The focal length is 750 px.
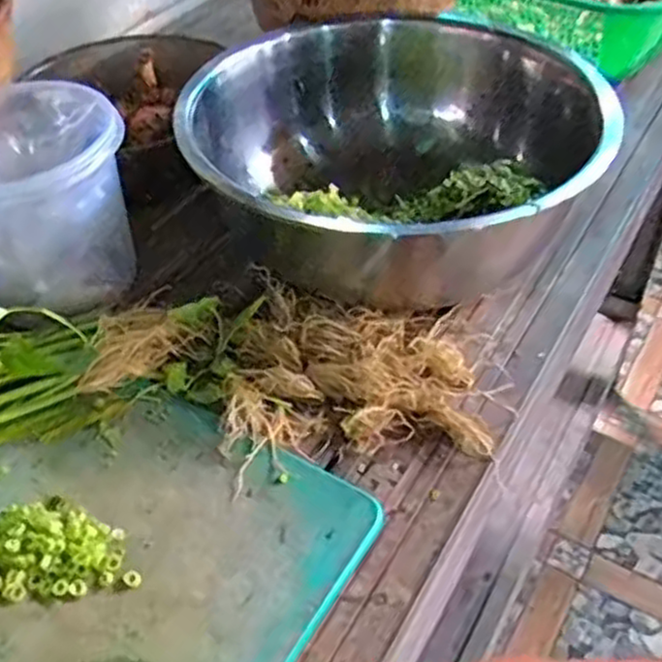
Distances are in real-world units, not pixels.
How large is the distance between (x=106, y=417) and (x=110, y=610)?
16.0 centimetres

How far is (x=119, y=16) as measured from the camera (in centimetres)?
119.3

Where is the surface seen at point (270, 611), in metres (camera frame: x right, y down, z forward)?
(-0.038, 0.174, 0.472)

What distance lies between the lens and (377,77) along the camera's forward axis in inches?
30.28

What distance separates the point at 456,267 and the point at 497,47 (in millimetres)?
232

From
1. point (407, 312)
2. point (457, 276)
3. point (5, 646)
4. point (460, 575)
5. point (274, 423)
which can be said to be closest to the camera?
point (5, 646)

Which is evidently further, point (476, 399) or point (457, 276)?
point (457, 276)

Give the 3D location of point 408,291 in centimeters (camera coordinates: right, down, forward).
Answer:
(6.5, -3.4, 63.8)

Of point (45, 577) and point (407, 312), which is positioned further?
point (407, 312)

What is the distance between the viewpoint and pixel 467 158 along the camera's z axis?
80.0 cm

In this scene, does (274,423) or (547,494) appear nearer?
(274,423)

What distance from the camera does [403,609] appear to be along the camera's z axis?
1.609 feet

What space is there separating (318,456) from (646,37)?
0.70 meters

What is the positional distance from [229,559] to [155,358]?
7.79 inches

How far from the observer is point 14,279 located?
65.0 centimetres

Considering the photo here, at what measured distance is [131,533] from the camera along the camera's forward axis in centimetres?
51.1

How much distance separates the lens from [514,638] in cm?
141.6

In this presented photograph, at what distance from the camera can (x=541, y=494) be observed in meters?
1.30

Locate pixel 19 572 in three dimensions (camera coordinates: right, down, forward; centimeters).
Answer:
(-20.4, 15.7, 48.5)

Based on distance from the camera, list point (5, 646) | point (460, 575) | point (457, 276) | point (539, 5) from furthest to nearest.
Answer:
1. point (460, 575)
2. point (539, 5)
3. point (457, 276)
4. point (5, 646)

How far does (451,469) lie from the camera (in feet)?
1.86

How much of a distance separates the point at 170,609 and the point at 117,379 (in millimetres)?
205

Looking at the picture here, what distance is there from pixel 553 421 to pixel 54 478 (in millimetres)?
1050
